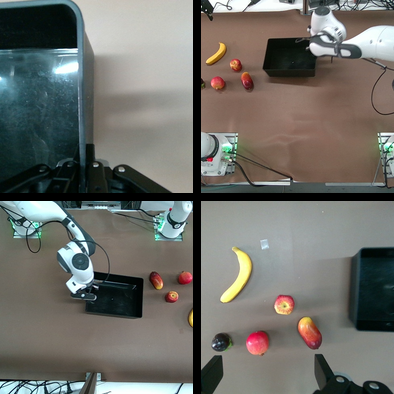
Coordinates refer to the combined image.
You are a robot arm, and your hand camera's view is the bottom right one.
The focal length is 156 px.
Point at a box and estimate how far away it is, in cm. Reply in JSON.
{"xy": [380, 290], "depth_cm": 54.5}
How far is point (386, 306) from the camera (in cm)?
55.6
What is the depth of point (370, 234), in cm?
51.1
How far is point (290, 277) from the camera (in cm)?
53.5
